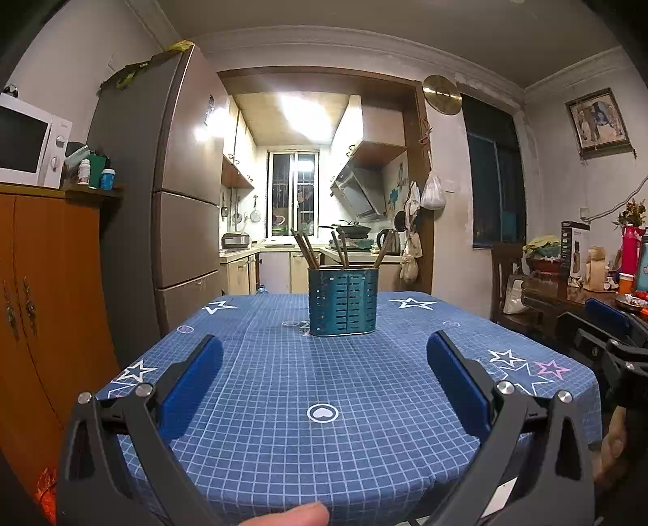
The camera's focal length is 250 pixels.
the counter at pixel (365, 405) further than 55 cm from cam No.
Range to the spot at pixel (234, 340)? Somewhere near 46 cm.
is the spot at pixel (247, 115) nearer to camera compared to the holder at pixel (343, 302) No.
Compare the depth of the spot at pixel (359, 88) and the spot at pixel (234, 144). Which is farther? The spot at pixel (234, 144) sits farther back.
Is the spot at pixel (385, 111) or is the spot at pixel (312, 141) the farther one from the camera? I'd go with the spot at pixel (312, 141).
